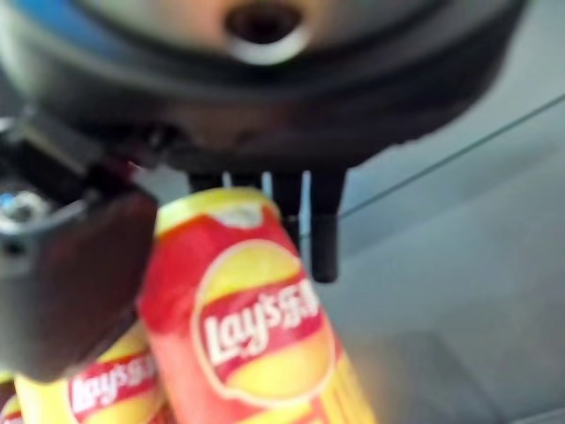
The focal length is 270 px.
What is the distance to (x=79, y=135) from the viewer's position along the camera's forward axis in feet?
0.203

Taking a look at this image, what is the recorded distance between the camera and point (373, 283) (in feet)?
0.912

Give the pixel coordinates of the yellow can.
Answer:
(97,397)

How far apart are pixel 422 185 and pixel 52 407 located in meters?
0.312

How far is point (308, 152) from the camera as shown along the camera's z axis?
0.070m

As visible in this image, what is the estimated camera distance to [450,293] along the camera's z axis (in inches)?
9.80

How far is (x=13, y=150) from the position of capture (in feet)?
0.209

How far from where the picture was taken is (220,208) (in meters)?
0.091

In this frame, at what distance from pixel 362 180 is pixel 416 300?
0.440ft

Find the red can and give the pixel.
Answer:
(248, 328)

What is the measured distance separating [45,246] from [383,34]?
8.1cm

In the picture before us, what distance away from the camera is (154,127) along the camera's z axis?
0.062m

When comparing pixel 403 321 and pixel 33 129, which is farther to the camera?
pixel 403 321

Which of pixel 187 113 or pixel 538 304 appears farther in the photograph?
pixel 538 304

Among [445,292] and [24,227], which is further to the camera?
[445,292]

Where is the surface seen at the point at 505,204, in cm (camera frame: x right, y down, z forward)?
(20.1, -1.6, 23.8)

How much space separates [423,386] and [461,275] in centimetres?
11.1

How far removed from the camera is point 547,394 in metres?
0.212

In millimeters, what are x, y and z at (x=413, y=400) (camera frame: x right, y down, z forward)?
(126, 170, 253)
